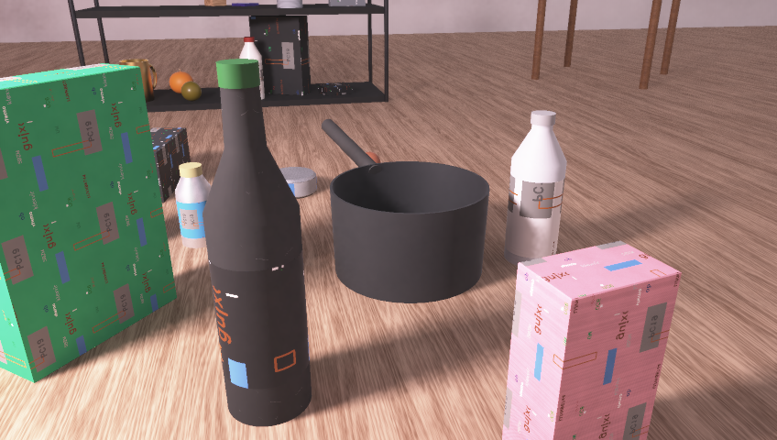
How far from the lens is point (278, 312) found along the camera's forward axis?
0.47 meters

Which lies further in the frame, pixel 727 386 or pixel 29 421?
pixel 727 386

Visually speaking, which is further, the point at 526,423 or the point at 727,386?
the point at 727,386

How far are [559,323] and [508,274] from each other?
0.38 metres

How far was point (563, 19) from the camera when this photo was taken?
160.24 inches

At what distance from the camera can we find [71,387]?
0.56 meters

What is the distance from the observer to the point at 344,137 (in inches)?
35.16

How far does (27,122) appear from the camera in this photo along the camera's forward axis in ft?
1.68

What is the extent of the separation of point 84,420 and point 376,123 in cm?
113.9

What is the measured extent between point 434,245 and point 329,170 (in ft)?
1.78

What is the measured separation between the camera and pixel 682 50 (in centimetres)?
298.8

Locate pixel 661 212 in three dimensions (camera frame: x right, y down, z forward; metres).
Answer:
(0.445, -0.013, 0.963)

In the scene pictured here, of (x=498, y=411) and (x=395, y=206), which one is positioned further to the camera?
(x=395, y=206)

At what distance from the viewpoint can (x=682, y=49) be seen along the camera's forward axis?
306.1 centimetres

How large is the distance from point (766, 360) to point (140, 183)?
0.67 m

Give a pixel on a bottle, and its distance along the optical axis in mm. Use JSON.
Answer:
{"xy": [535, 192], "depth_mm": 741}

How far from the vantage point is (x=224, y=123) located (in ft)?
1.42

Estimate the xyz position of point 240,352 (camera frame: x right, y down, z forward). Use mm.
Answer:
(-120, 108, 480)
